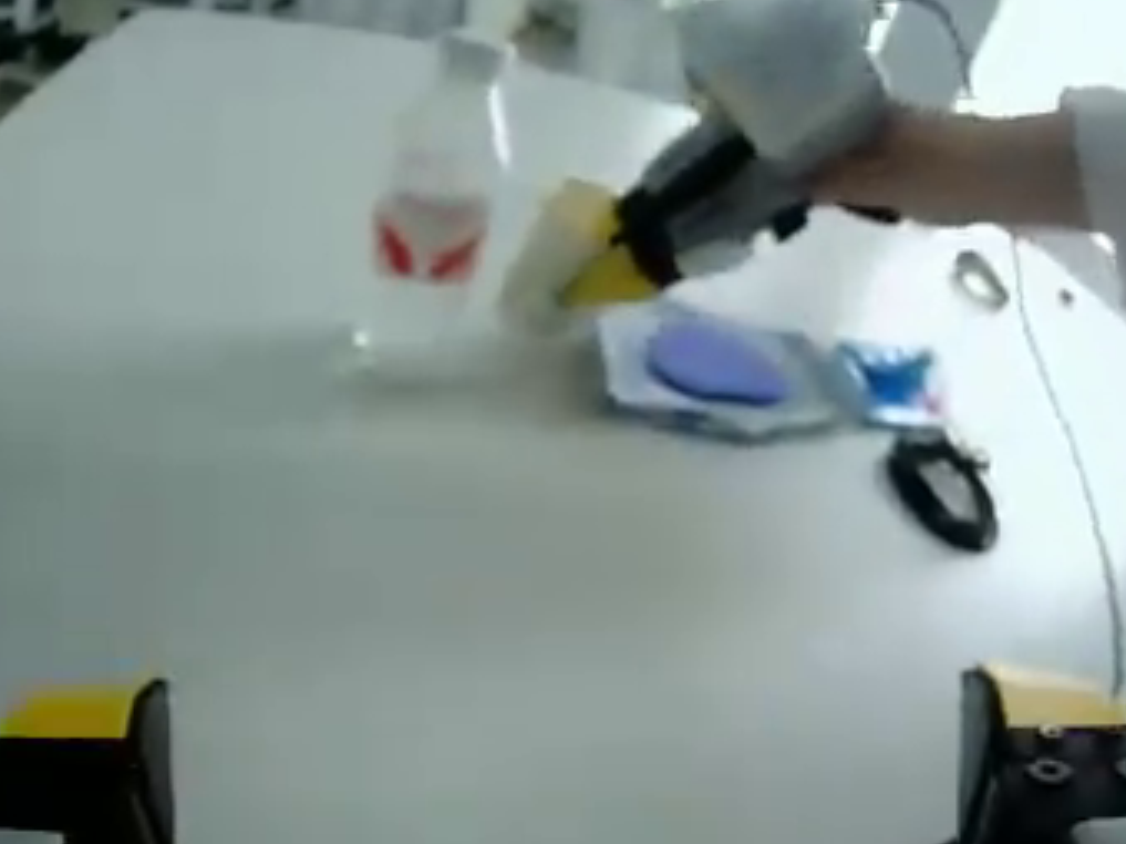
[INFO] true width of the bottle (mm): 51
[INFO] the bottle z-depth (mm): 307
